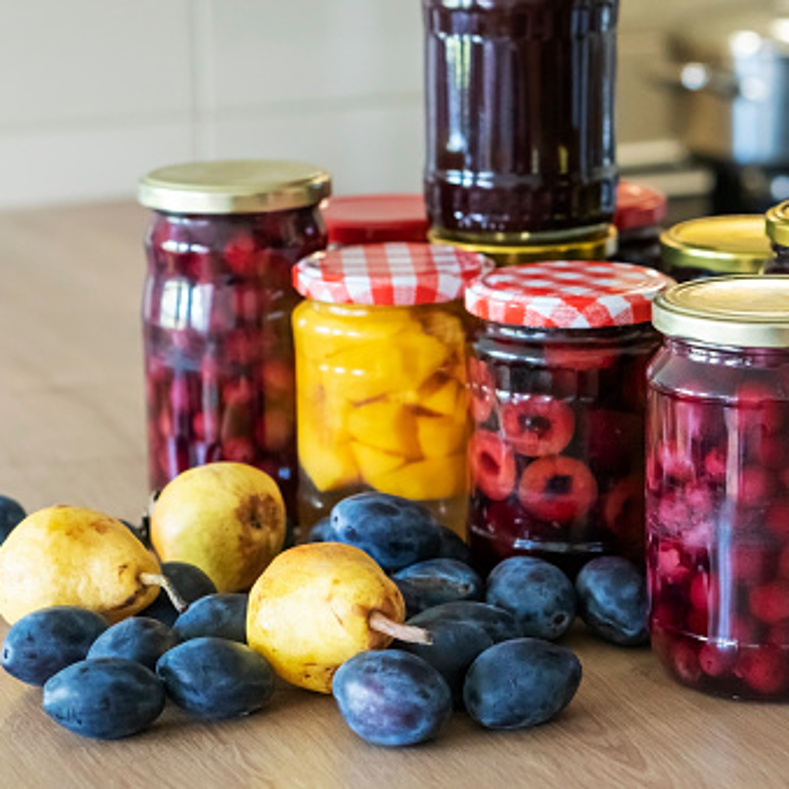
How far back from the lens is the gold jar lid at pixel [771, 310]?
1) 45.7 cm
2) 88.7 cm
3) 172.2 cm
4) 334.3 cm
2
Using depth, how far is the jar of red currant at pixel [769, 485] from the surface at [545, 408]?
1) 10.9 cm
2) 7.4 cm
1
What's the distance from my viewpoint to the jar with red checkered cloth cover at pixel [559, 410]?
1) 96.3 cm
2) 187.4 cm
1
